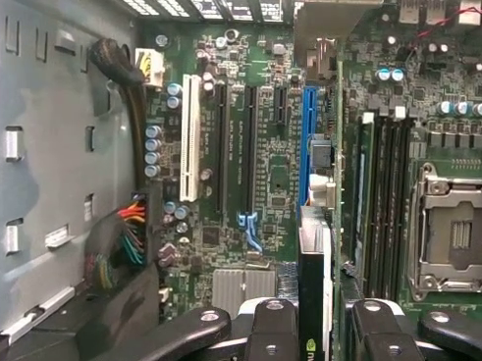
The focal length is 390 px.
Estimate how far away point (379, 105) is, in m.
0.27
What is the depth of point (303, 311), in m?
0.12
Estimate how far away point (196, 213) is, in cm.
27.7
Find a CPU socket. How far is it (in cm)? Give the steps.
Location: (461, 222)
Opposite edges: (457, 292), (463, 179)
Apparent span = sqrt((463 - 457)^2 + (292 - 179)^2) = 113 px
True span: about 8.3 cm
Depth = focal length * true span / apparent span = 390 * 8.3 / 113 = 28.6 cm
